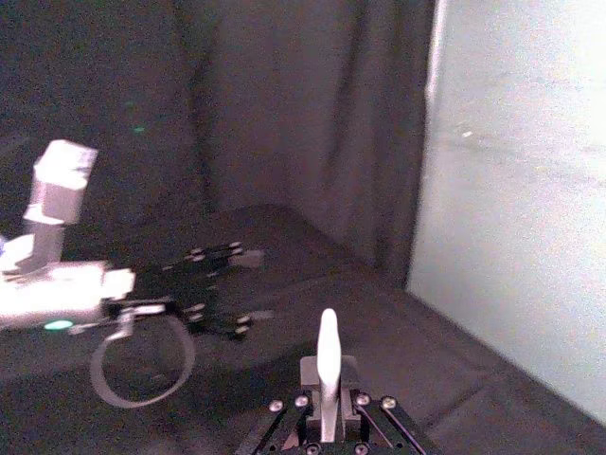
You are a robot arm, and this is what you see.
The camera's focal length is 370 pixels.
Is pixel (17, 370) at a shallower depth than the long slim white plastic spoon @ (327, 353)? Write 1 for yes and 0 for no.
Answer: 0
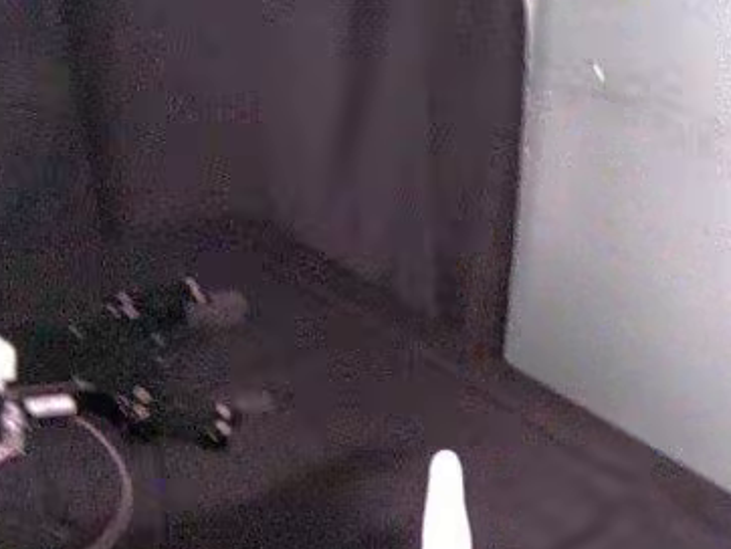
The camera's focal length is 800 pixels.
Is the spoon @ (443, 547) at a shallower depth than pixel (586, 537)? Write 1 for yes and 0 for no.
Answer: 1
